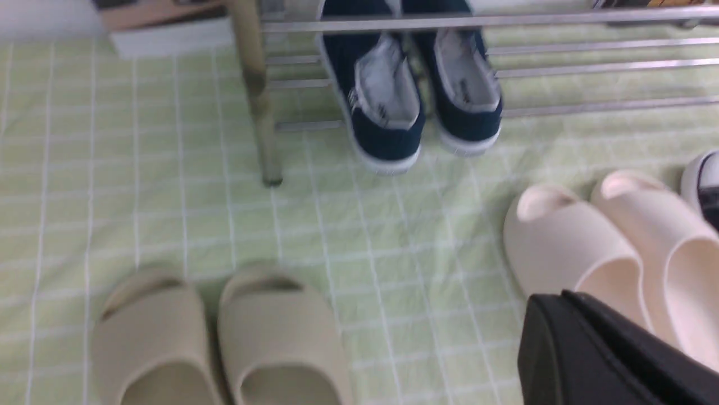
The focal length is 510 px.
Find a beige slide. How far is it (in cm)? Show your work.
Location: (570, 252)
Endpoints: (504, 229), (642, 268)
Apparent size = √((642 - 504)² + (268 - 229)²) = 143 px
True size ≈ 14.0 cm
Depth = focal length × true size / apparent size = 510 × 14.0 / 143 = 49.9 cm
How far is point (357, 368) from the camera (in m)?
0.500
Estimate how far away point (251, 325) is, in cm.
44.5
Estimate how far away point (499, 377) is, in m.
0.507
